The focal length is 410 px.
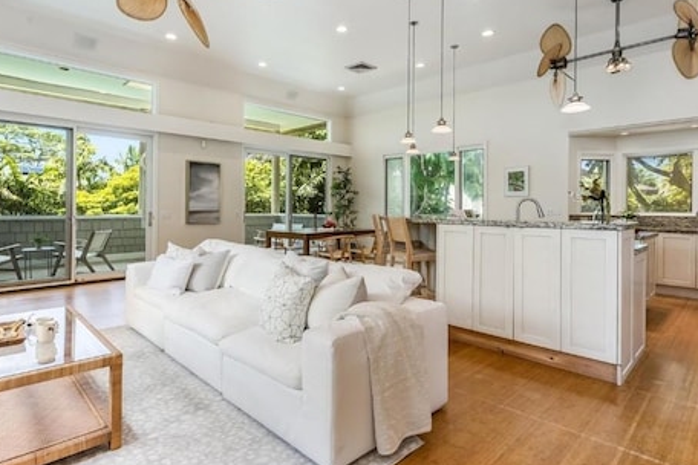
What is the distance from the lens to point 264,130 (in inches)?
337

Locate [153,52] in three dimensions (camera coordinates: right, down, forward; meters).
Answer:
(-3.20, -2.95, 6.43)

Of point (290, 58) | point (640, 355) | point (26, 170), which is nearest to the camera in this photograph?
point (640, 355)

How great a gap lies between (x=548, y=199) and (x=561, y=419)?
4.95m

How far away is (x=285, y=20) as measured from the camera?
5376 mm

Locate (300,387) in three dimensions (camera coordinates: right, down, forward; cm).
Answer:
(-25, 79, 214)

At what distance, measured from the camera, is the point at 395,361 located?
2.25m

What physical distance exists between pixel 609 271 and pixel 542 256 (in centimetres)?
48

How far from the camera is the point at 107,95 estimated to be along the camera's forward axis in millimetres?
6412

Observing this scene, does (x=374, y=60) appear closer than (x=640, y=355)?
No

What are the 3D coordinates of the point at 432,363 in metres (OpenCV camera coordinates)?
(0.51, 0.79, 2.59)

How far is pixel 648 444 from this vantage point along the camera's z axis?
94.5 inches

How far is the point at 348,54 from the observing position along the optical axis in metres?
6.65

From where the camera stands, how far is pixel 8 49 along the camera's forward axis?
209 inches

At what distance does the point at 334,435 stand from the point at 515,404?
1.44 metres

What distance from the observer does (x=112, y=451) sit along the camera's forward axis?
7.01 ft

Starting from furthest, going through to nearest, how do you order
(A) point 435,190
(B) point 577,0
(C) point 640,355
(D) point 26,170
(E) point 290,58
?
1. (A) point 435,190
2. (E) point 290,58
3. (D) point 26,170
4. (B) point 577,0
5. (C) point 640,355

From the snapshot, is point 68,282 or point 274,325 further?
point 68,282

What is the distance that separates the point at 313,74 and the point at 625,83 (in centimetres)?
509

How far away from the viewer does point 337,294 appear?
2544 mm

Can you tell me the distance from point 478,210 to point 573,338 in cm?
476

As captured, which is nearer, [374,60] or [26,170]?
[26,170]

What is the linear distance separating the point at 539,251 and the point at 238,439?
2.67 meters
